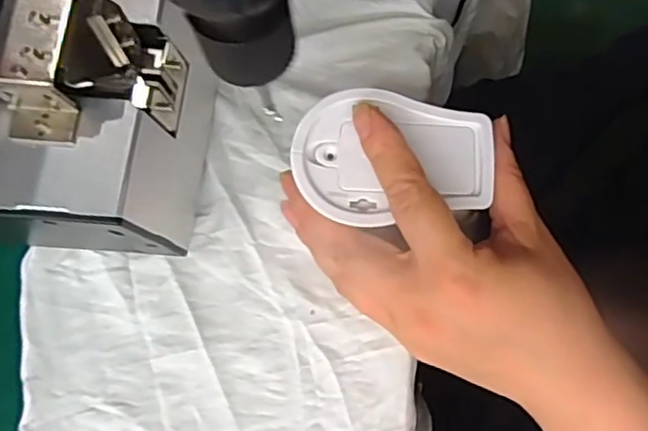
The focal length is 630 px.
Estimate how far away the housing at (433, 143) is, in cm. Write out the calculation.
Endpoints: (289, 158), (494, 158)
Physical size ≈ 9.1 cm
Size in the image = 494 - 289 = 205 px
Distance from the camera = focal length × physical size / size in the image = 630 × 9.1 / 205 = 28.0 cm
